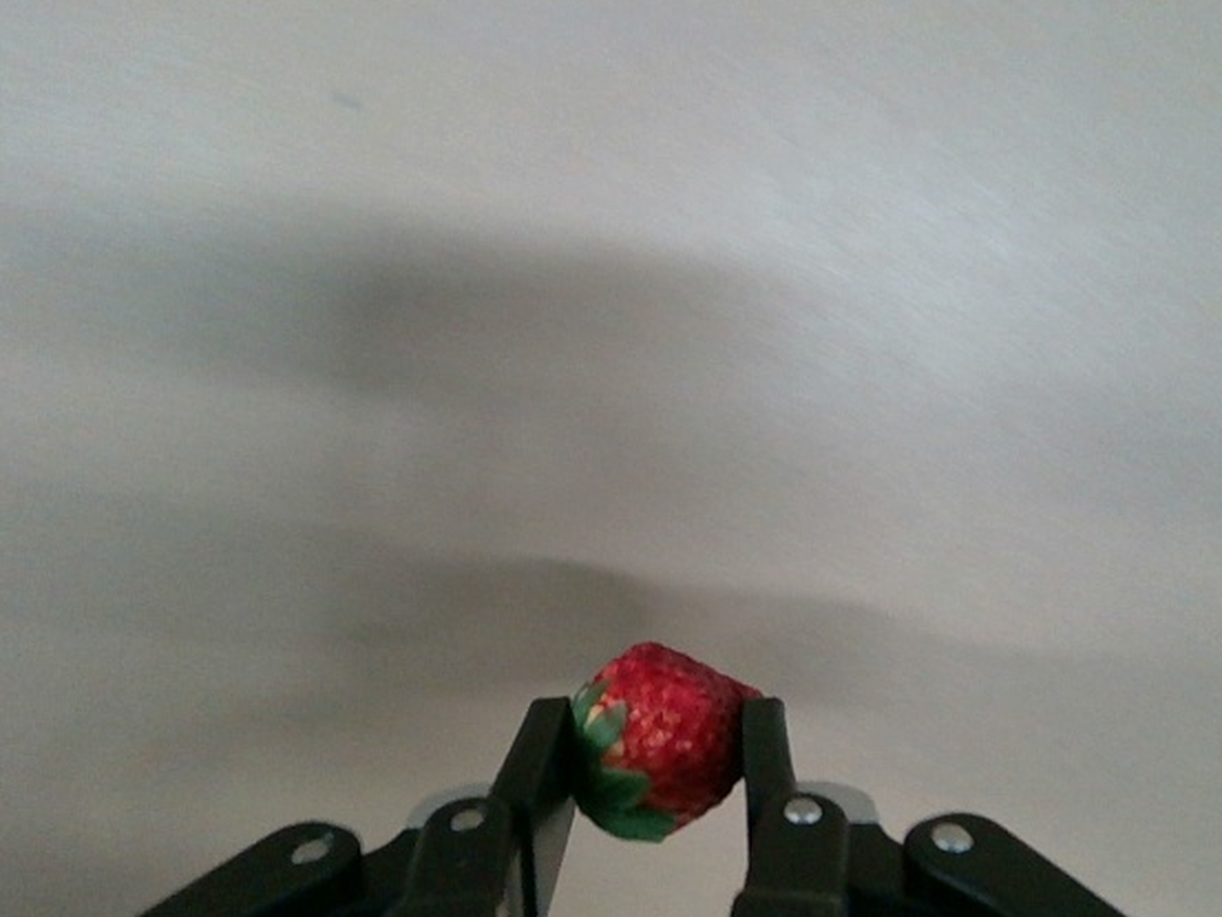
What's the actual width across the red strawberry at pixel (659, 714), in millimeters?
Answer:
30mm
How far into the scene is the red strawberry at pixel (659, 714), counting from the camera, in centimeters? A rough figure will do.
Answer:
14cm
